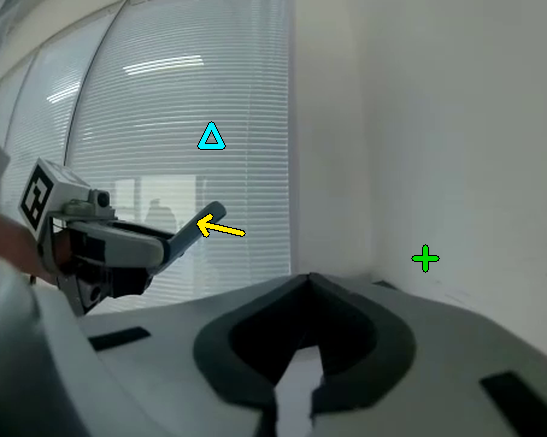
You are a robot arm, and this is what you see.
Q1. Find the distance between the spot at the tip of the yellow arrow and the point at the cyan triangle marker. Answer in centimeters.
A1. 55.3 cm

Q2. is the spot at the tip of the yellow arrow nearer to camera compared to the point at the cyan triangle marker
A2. yes

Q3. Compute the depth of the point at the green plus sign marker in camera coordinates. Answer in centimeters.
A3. 33.9 cm

